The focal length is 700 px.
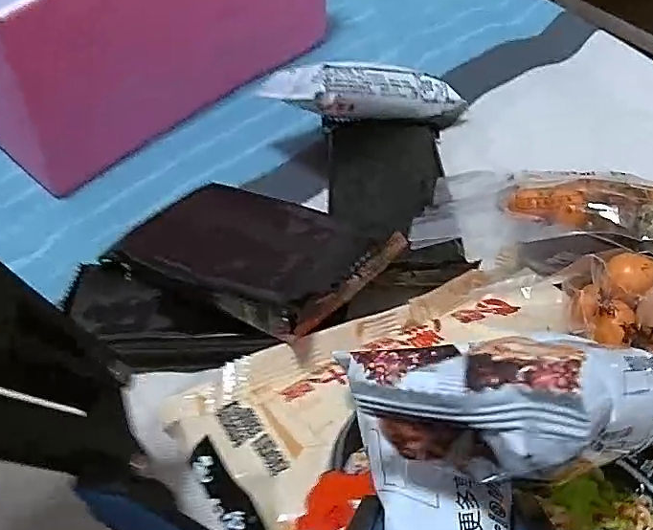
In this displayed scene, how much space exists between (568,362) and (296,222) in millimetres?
175

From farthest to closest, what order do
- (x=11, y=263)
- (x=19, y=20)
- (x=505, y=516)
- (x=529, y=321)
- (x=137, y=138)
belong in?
1. (x=137, y=138)
2. (x=11, y=263)
3. (x=19, y=20)
4. (x=529, y=321)
5. (x=505, y=516)

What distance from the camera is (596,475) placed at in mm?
184

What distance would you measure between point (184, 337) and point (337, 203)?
0.096 m

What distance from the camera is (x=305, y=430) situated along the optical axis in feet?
0.660

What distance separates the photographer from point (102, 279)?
0.990 ft

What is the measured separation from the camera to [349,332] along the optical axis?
0.781 feet

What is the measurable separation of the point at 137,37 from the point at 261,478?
0.818ft

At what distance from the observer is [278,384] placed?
0.221 meters

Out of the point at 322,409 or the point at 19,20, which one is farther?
the point at 19,20

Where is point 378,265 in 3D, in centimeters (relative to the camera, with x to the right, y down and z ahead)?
(1.9, 0.0, 25.5)

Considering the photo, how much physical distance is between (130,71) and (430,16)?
21.8 centimetres

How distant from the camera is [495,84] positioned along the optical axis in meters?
0.405

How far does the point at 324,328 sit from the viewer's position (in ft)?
0.790

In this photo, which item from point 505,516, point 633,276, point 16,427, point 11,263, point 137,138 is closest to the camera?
point 505,516

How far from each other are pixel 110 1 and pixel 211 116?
0.333ft

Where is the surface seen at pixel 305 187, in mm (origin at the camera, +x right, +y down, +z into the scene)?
(-11, -39, 352)

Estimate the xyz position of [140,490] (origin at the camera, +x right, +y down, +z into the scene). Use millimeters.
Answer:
(-50, 57, 177)

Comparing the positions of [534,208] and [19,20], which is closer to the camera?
[534,208]

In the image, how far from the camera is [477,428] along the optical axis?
0.115 meters

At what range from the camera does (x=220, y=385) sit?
0.230 metres

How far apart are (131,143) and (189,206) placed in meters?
0.095

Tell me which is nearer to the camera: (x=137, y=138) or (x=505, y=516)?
(x=505, y=516)
